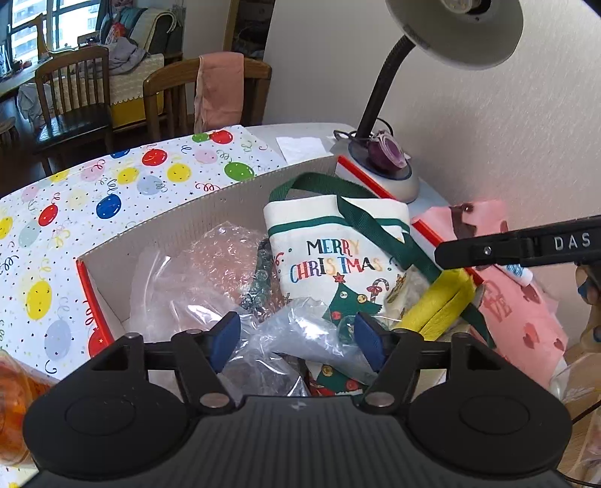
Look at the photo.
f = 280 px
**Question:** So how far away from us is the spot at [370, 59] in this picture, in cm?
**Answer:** 55.2 centimeters.

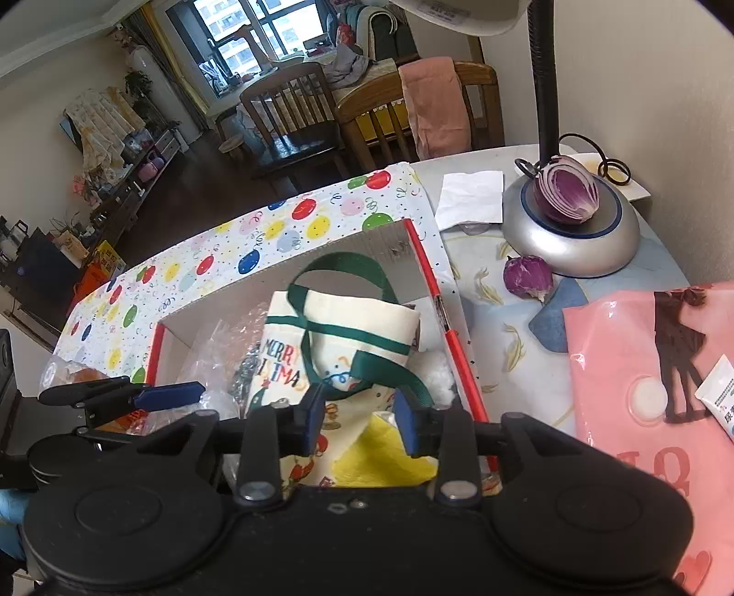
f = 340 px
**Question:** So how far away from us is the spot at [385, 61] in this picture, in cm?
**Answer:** 140.1 centimeters.

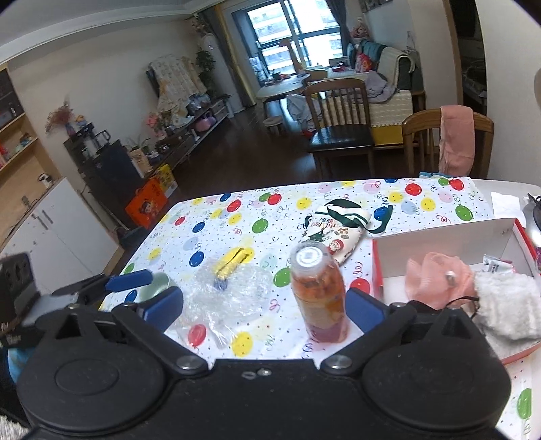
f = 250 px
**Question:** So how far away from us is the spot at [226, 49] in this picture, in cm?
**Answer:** 375.6 centimeters.

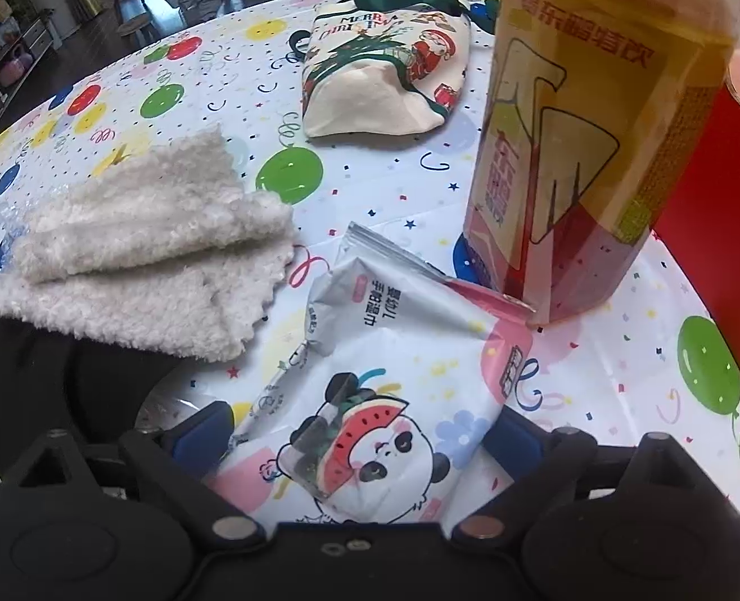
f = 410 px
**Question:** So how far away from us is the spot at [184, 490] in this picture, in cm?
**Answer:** 6.1 centimeters.

